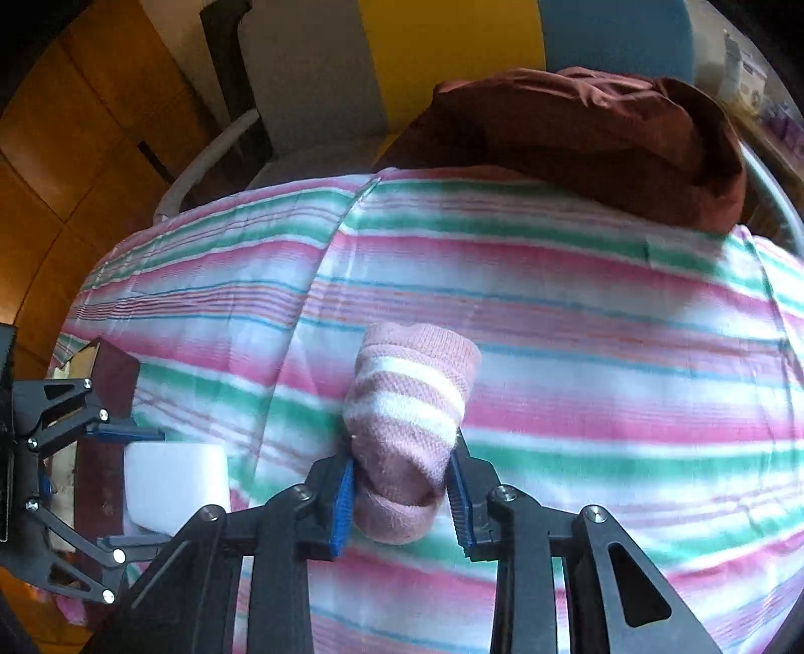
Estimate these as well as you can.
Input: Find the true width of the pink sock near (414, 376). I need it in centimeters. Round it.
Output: 4 cm
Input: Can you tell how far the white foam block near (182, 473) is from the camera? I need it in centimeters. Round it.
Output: 14 cm
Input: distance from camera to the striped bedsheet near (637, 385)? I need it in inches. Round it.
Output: 5 in
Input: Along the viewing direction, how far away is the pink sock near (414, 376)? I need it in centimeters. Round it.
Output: 10 cm
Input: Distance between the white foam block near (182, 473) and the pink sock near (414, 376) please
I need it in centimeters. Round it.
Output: 15 cm
